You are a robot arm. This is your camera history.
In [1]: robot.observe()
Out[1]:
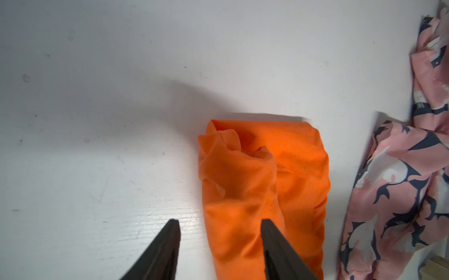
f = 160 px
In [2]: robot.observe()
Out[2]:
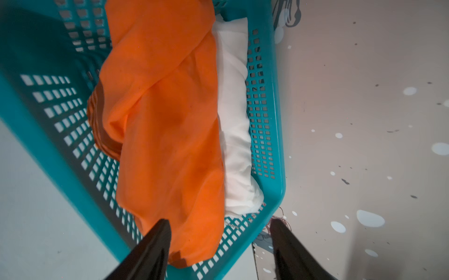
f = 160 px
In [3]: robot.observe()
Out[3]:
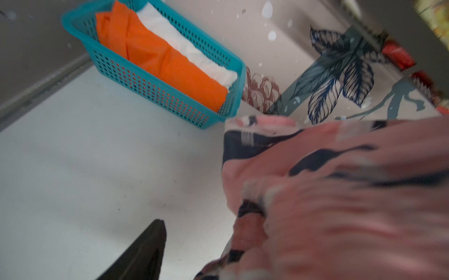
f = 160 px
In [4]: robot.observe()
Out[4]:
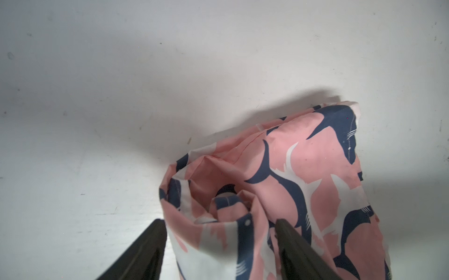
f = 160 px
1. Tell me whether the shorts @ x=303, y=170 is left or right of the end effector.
right
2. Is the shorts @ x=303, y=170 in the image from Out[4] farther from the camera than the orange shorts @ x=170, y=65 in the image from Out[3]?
no
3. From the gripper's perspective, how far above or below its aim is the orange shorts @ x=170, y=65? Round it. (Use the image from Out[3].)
6 cm up
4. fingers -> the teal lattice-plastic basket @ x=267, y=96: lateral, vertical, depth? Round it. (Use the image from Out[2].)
7 cm right, 3 cm up and 18 cm forward
